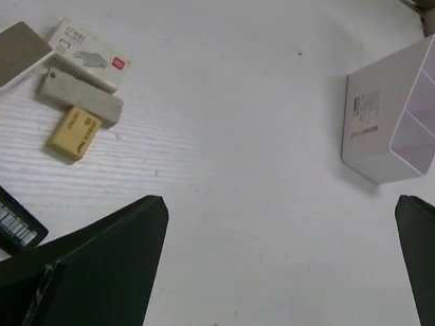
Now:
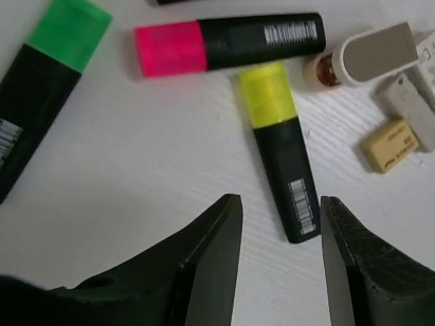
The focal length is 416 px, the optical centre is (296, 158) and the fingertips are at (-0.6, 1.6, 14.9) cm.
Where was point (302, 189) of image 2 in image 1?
[0, 207]
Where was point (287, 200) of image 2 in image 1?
out of view
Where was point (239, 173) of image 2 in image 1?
out of view
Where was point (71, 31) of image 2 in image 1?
out of view
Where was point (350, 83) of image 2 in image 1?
out of view
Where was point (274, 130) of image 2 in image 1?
out of view
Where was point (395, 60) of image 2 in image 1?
[28, 60]
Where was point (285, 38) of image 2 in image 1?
out of view
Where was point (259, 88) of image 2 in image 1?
out of view
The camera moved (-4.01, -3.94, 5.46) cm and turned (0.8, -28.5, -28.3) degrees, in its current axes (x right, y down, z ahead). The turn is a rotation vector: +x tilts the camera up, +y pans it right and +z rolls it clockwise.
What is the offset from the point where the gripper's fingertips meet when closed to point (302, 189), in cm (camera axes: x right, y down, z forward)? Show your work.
In image 1: (0, 207)
Lens distortion: small
Without the rotation = (0, 207) rotated by (-0.8, 28.5, 28.3) degrees = (247, 129)
Shift in y = 129 - 189 = -60 px
Pixels from centre = 129 - 158 = -29 px
Depth = (focal length * move down - pixels from centre * move ahead) / shift = (416 * (-3.94) - (-29) * 5.46) / (-60) = (-1639.04 - (-158.34)) / (-60) = -1480.7 / (-60) = 24.7 cm
Right of the camera = (x - centre x) * depth / focal length = (302 - 296) * 24.7 / 416 = 0.4 cm
Down from the camera = (y - centre y) * depth / focal length = (189 - 158) * 24.7 / 416 = 1.8 cm
Offset = (right, down, depth) - fingertips = (0.4, 1.8, 24.7) - (-0.6, 1.6, 14.9) = (1.0, 0.2, 9.8) cm
Between the fingers? no
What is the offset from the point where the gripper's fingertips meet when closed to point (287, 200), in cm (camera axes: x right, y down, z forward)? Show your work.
In image 1: out of view, so can't triangulate
Depth: about 23.8 cm
Right of the camera = (x - centre x) * depth / focal length = (287 - 296) * 23.8 / 416 = -0.5 cm
Down from the camera = (y - centre y) * depth / focal length = (200 - 158) * 23.8 / 416 = 2.4 cm
Offset = (right, down, depth) - fingertips = (-0.5, 2.4, 23.8) - (-0.6, 1.6, 14.9) = (0.1, 0.8, 8.9) cm
Between the fingers? no
